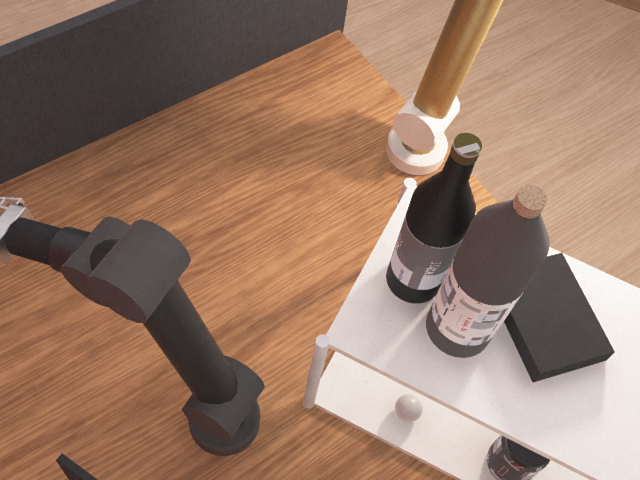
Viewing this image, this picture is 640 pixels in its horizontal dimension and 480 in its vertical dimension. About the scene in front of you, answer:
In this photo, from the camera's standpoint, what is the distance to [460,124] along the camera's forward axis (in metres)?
2.348

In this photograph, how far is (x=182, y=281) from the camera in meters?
1.342

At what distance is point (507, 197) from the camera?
87.88 inches

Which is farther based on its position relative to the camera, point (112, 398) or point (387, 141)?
point (387, 141)

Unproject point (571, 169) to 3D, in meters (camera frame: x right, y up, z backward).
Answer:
(0.709, 0.199, -2.301)

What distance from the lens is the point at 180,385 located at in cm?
125.2

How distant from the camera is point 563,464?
100.3 centimetres

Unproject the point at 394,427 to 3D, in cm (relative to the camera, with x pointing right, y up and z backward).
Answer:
(11.3, -28.4, -123.7)

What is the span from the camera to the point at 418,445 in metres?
1.226

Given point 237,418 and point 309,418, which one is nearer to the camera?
point 237,418

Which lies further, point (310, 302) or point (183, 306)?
point (310, 302)

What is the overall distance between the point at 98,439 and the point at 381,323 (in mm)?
463

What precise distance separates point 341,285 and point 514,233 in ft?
1.842

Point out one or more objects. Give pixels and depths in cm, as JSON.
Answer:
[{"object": "box", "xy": [556, 324], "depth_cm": 106.0}]

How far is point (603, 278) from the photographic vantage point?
113.7cm

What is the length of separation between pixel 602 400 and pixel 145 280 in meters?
0.595

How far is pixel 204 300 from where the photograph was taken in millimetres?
1328

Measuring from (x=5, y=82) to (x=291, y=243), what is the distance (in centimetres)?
51.8
